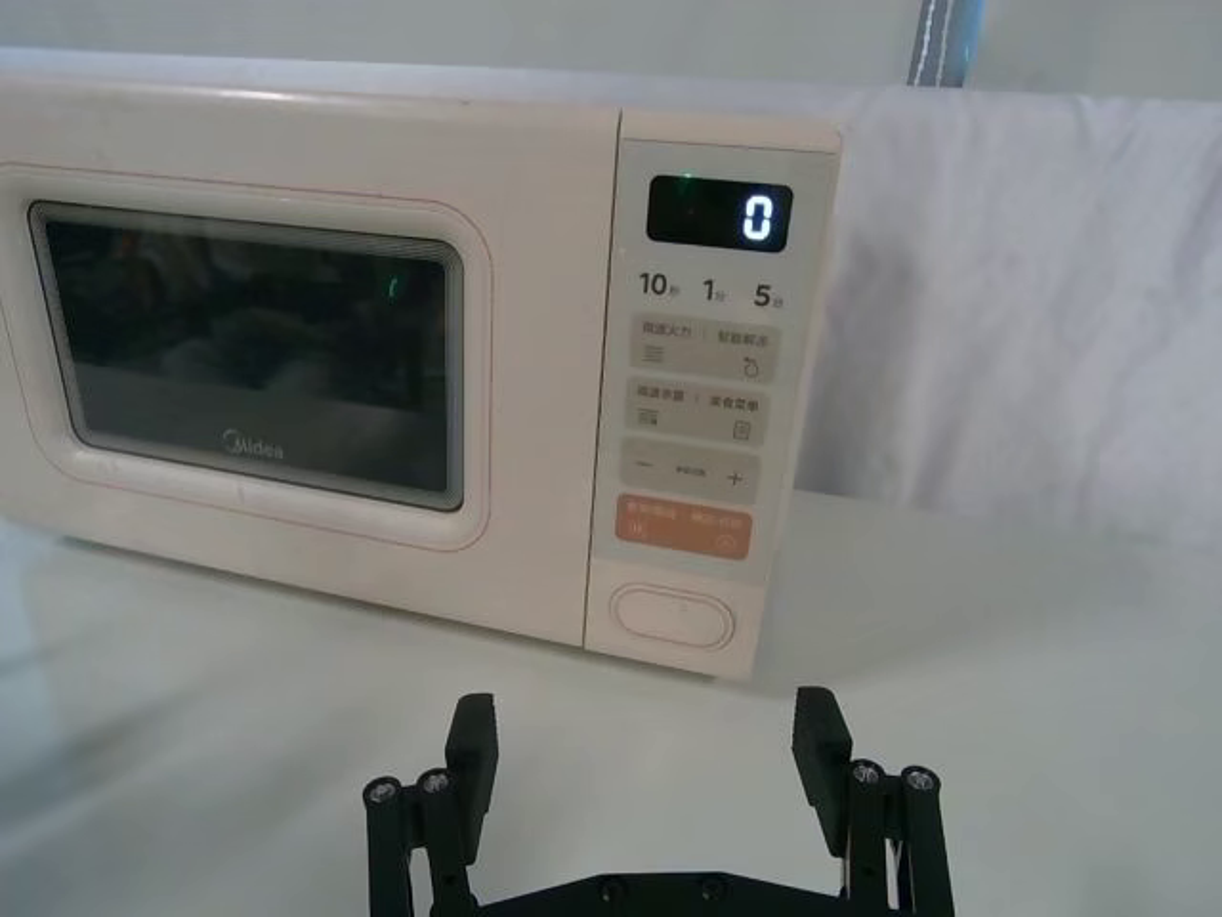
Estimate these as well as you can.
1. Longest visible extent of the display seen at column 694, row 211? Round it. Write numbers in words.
five centimetres
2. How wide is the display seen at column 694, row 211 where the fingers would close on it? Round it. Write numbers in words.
two centimetres
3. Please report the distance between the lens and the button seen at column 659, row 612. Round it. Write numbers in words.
thirty-five centimetres
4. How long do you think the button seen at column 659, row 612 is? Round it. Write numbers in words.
six centimetres
